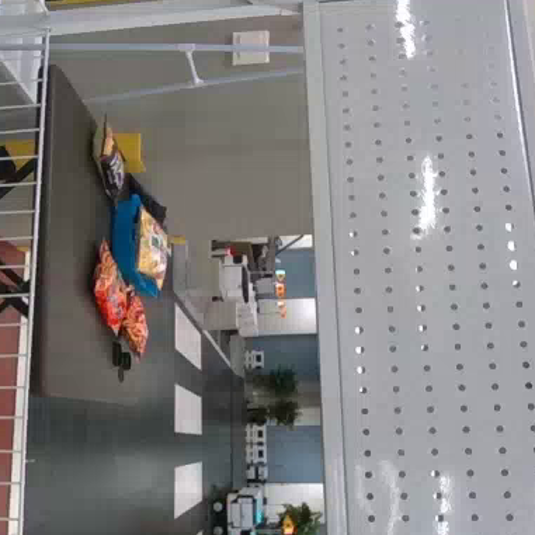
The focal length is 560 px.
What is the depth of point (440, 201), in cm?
44.9
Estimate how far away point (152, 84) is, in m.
1.720
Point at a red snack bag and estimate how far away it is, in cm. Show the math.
Pixel: (110, 288)
Edge pixels: (110, 252), (110, 327)
Span in the image = 327 - 252 = 75 px
Real span ≈ 20.8 cm
Distance = focal length * real span / span in the image = 560 * 20.8 / 75 = 155.3 cm
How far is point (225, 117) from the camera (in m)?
1.742
